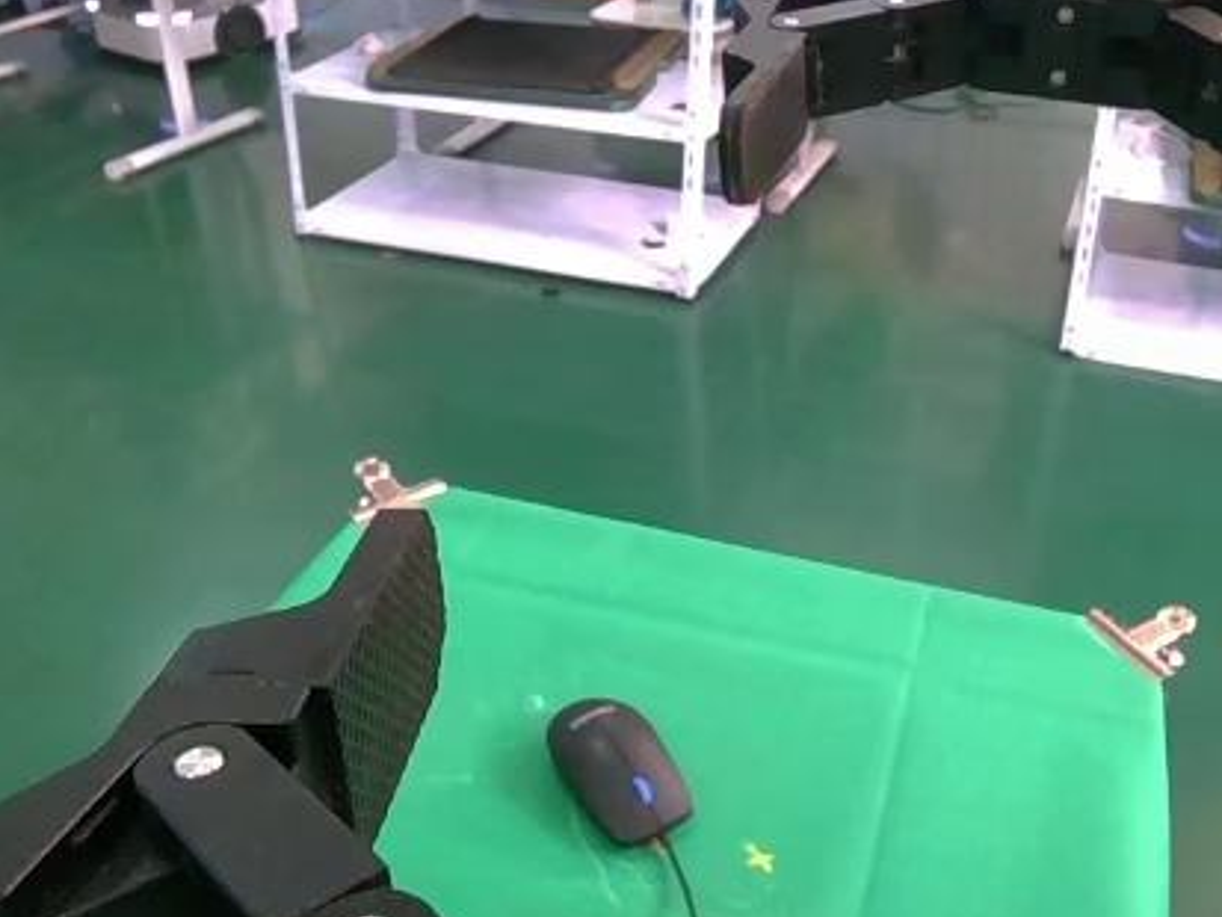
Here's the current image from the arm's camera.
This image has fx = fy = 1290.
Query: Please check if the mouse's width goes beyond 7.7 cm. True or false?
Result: false
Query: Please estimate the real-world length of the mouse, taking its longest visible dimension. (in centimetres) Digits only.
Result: 9.2
